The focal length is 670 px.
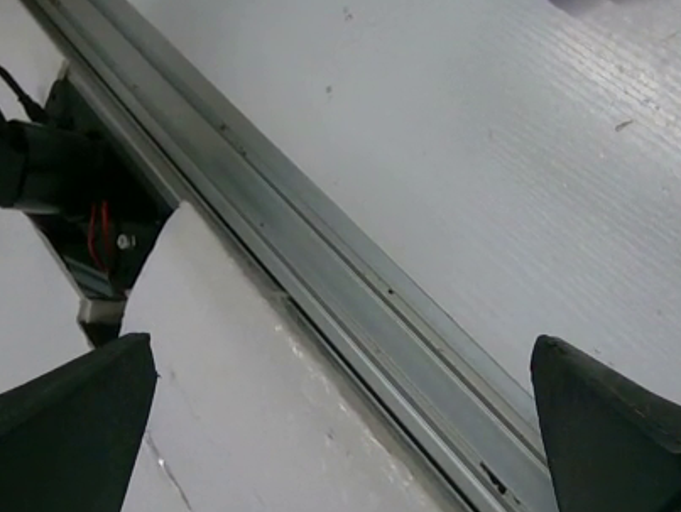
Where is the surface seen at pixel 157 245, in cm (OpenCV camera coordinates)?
(-12.0, -0.7, 44.0)

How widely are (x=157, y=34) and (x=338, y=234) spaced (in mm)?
228

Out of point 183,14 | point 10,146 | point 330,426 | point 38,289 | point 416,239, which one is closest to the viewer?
point 416,239

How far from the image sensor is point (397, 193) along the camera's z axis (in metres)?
0.323

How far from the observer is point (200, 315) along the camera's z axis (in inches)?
16.16

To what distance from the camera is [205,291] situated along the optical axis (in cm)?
40.9

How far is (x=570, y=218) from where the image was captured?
0.264 meters

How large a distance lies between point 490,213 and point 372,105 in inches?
3.53

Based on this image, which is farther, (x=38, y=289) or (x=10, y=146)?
(x=38, y=289)

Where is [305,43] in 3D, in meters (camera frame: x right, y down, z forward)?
(-0.020, -0.118, 0.372)

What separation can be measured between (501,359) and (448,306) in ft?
0.115

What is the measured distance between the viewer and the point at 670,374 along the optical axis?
235 millimetres

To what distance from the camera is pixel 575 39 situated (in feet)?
0.874

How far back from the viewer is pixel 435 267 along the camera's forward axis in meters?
0.306

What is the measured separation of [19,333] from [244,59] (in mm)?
341

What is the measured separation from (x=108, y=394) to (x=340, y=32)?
274 mm

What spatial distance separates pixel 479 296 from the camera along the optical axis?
0.289m

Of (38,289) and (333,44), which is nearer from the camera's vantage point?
(333,44)

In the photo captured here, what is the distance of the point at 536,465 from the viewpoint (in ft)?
0.903

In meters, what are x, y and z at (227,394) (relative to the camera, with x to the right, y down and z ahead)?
(-0.066, 0.082, 0.391)

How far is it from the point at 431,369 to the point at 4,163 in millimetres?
297

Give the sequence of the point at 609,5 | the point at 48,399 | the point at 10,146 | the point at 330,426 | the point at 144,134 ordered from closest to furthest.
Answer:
the point at 48,399 < the point at 609,5 < the point at 330,426 < the point at 10,146 < the point at 144,134

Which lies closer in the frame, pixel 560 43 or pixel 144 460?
pixel 560 43
